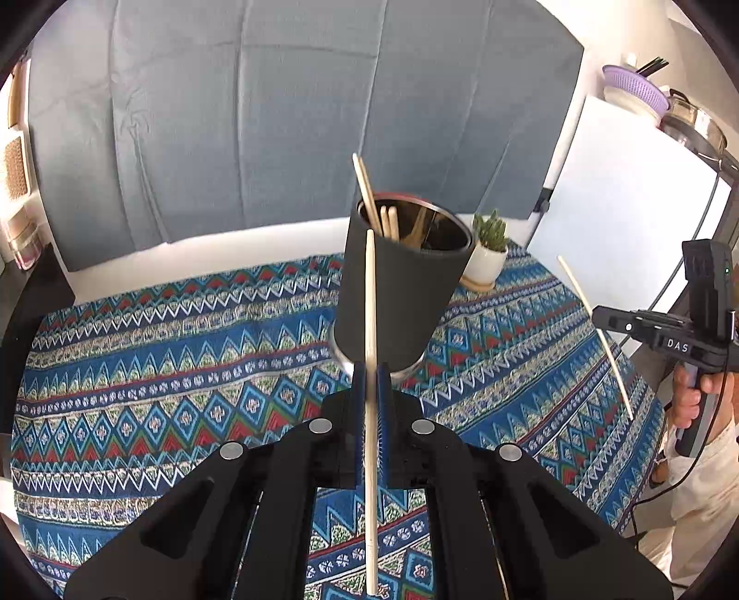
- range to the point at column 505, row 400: 30 centimetres
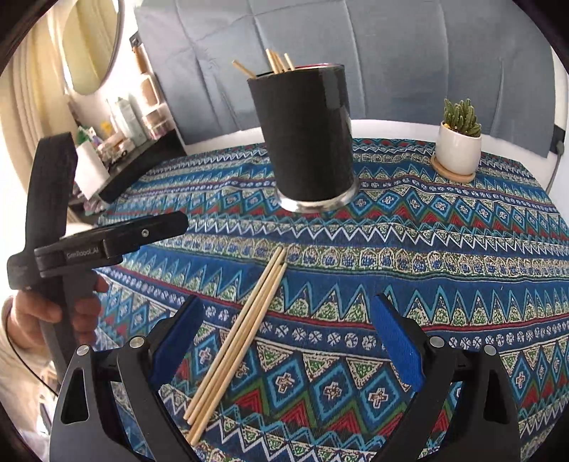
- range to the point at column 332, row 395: 12 centimetres
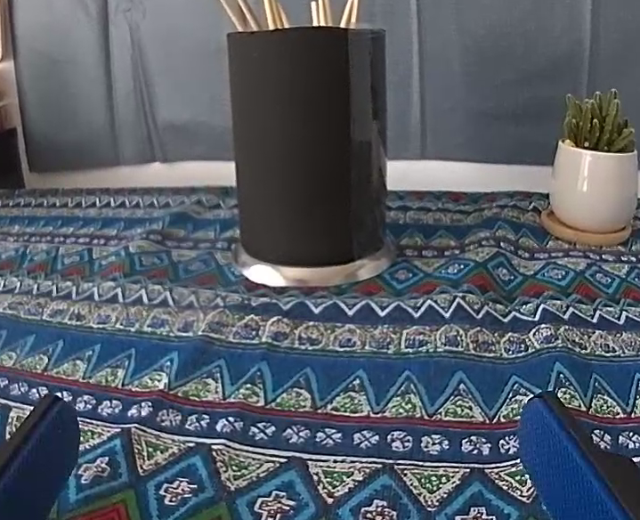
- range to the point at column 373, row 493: 19 centimetres
